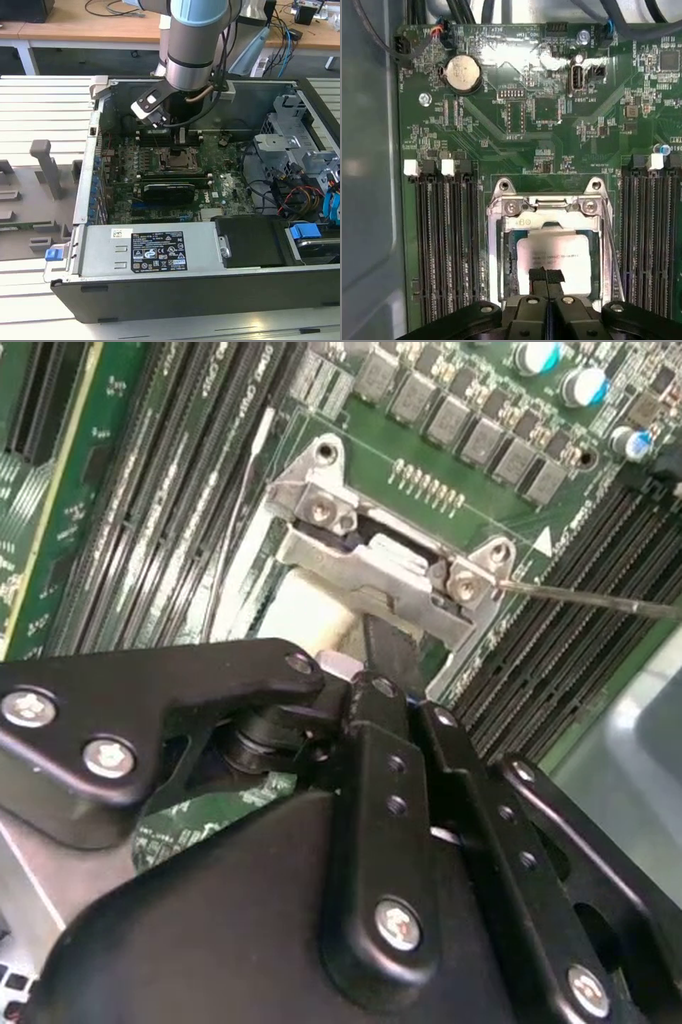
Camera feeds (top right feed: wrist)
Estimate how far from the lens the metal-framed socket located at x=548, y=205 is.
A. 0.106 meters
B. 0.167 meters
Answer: B
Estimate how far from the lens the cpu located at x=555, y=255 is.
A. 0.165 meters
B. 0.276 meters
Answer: A
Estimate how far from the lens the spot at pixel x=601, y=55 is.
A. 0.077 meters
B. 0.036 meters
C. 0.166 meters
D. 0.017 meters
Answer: C
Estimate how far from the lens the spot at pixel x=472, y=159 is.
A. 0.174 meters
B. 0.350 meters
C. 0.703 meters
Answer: A
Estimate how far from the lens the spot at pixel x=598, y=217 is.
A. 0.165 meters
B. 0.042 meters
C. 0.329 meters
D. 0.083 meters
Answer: A
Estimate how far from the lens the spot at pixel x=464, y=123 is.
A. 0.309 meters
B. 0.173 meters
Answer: B
